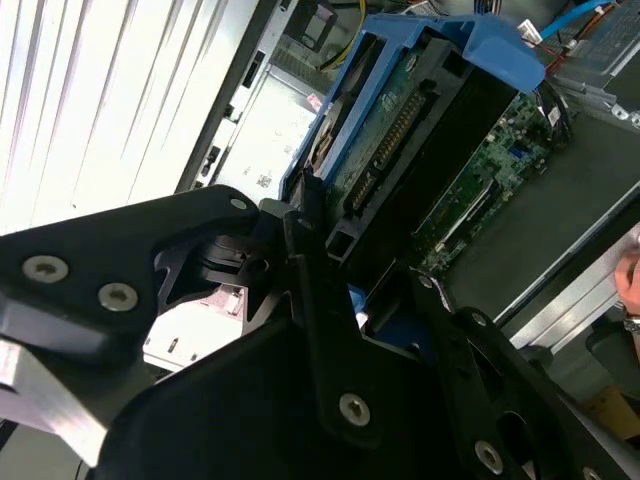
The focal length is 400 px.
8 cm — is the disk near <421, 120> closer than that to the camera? No.
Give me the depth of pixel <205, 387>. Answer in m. 0.063 m.
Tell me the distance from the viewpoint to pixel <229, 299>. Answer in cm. 57.7 cm.
